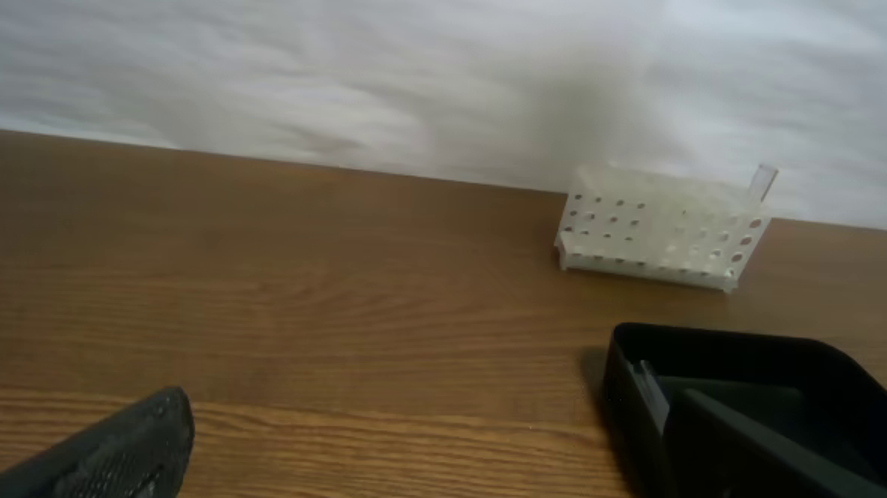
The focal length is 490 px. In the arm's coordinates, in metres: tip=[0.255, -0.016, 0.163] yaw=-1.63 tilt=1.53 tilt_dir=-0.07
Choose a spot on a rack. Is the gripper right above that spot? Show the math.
Rack: at (661, 228)
Spot straight below the gripper: below the picture
Offset right in the picture ≈ 0.234 m
Offset up in the picture ≈ 0.350 m
Picture right, in the arm's axes = (cos(yaw), sin(yaw)) = (cos(-1.63), sin(-1.63)) = (-0.059, -0.998)
Picture up, in the arm's axes = (-sin(yaw), cos(yaw)) = (0.998, -0.059)
Move = offset right × picture right + offset up × picture up = 0.234 × (-0.059, -0.998) + 0.350 × (0.998, -0.059) = (0.335, -0.254) m
New position = tip + move = (0.255, -0.016) + (0.335, -0.254) = (0.590, -0.270) m
Length of the move = √(0.335² + (-0.254)²) = 0.420 m
Lined up (within 0.02 m)? 0.420 ≥ 0.02, so no
